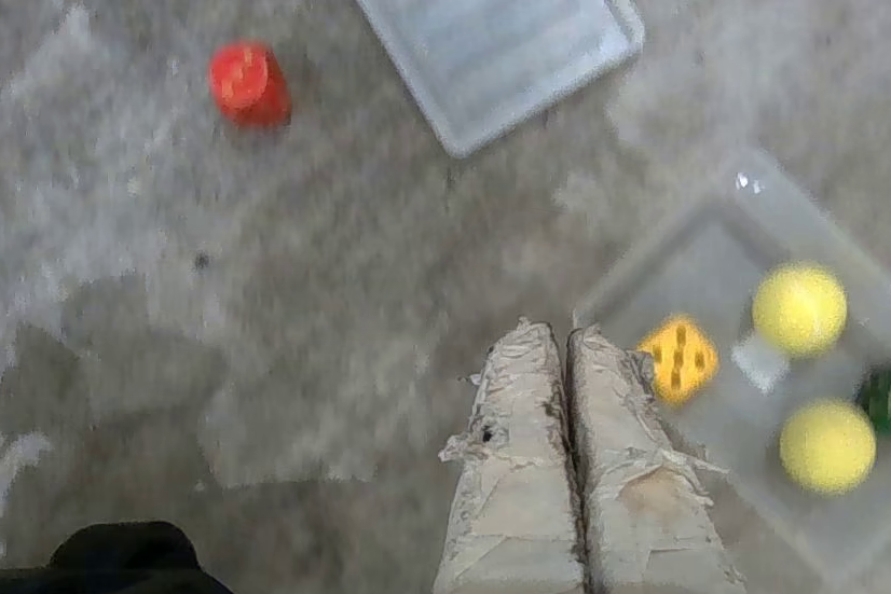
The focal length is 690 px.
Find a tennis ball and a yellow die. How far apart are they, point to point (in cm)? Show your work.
Tennis ball: pixel (797, 303), depth ≈ 49.3 cm
Yellow die: pixel (677, 346), depth ≈ 50.4 cm
Difference in the image plane ≈ 8.9 cm
Depth difference = 50.4 − 49.3 = 1.1 cm
Total distance = √(difference in the image plane² + depth difference²) = √(8.9² + 1.1²) = 9.0 cm
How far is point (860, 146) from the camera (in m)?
0.549
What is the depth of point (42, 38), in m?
0.597
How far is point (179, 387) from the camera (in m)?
0.585
